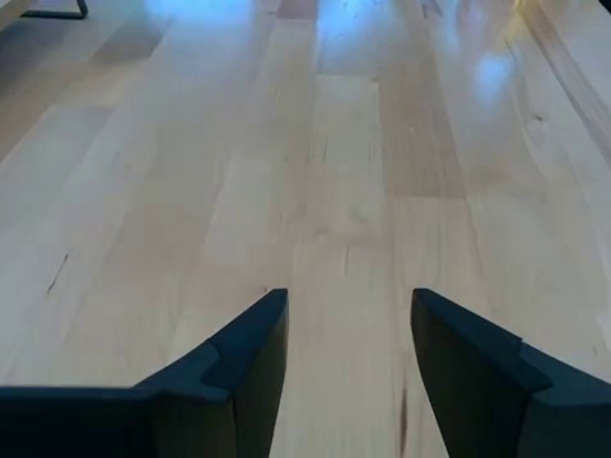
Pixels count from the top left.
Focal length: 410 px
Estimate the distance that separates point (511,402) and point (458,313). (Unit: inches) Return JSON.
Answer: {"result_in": 1.1}
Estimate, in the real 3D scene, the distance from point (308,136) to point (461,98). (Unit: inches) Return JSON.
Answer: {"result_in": 4.8}
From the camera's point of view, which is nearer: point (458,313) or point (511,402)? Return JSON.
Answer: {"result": "point (511,402)"}
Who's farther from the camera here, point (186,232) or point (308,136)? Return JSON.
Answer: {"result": "point (308,136)"}
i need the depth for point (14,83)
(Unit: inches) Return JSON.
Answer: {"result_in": 12.3}
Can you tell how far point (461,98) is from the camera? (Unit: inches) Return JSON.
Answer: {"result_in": 11.8}
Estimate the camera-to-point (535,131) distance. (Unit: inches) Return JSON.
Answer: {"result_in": 10.8}
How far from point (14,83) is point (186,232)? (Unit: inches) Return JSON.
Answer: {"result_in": 8.5}
